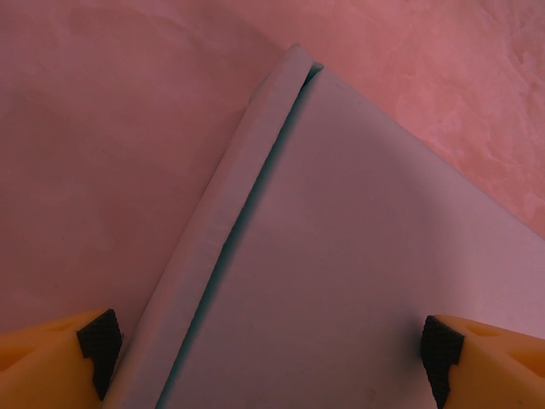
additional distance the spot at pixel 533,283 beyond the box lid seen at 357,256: 2 centimeters
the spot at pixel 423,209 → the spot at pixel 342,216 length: 3 centimeters
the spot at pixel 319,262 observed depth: 9 centimeters
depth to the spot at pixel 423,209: 10 centimeters
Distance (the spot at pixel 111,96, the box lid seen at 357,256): 9 centimeters
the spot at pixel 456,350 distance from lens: 8 centimeters
